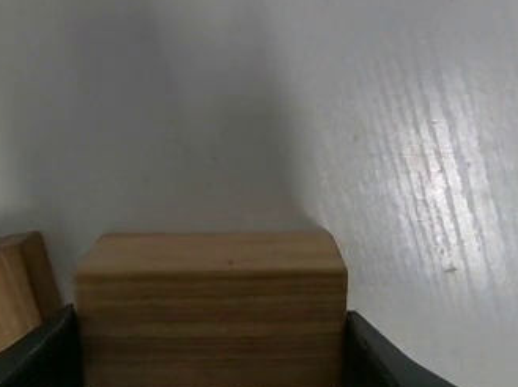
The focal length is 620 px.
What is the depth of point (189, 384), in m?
0.14
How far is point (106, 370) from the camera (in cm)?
13.8
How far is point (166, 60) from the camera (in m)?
0.15
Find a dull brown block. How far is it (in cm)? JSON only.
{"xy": [238, 312], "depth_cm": 13.3}
